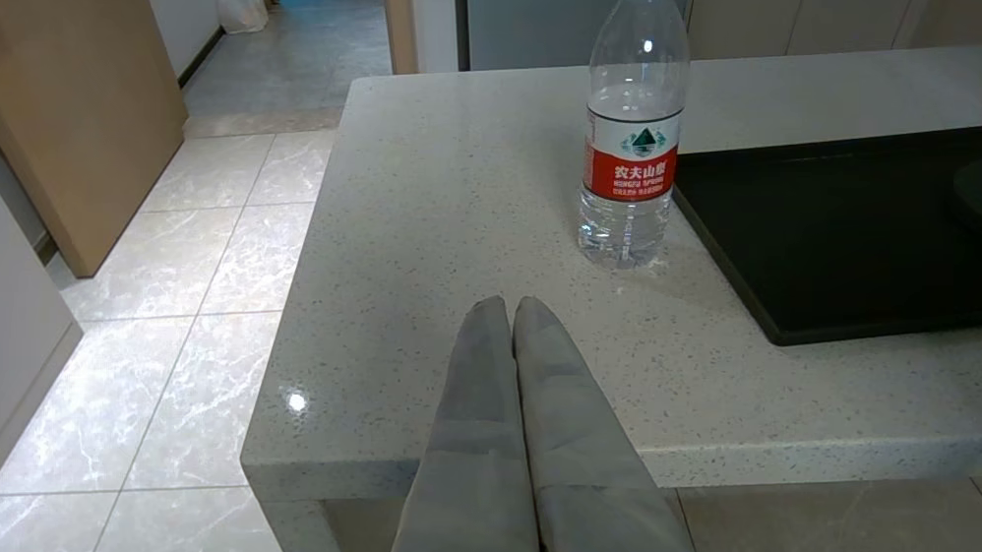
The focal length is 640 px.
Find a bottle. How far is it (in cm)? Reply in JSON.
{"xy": [640, 62], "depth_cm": 41.4}
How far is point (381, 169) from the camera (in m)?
0.667
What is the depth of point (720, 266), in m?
0.502
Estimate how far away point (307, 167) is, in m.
2.609
